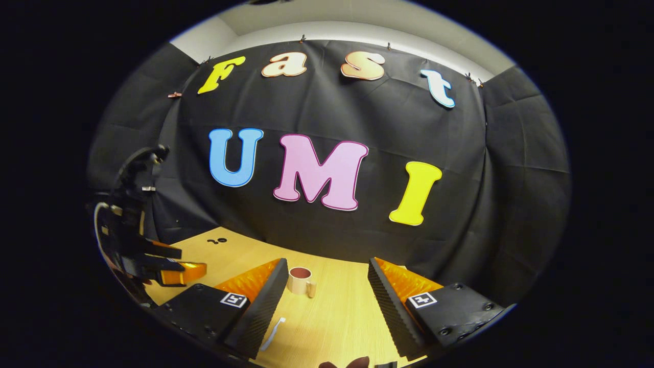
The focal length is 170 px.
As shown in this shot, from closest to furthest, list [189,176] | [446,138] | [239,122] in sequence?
[446,138] < [239,122] < [189,176]

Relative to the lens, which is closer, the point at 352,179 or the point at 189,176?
the point at 352,179

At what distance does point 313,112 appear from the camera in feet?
2.033

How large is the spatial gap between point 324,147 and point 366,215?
1.184ft

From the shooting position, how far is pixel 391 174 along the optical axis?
24.42 inches

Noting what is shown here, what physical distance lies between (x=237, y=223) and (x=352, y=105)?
90.5 centimetres

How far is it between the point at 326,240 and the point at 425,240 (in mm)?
469

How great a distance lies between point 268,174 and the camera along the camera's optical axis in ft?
2.217

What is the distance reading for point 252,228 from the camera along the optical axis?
2.656 feet

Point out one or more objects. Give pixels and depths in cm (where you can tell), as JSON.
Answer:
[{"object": "cup", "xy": [300, 280], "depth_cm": 44.6}, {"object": "toothbrush", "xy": [273, 334]}]

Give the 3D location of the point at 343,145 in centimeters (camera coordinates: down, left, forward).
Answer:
(-19.1, -6.1, 62.9)

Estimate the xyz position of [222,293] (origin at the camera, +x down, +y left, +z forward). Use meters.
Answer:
(0.072, 0.064, 0.063)

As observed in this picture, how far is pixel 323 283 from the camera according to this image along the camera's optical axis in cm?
54.6

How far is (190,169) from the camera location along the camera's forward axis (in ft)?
2.352

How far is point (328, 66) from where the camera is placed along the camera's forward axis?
1.882 ft

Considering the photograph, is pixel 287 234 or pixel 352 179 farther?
pixel 287 234

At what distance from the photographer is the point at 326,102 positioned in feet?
1.986

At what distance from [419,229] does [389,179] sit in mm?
293
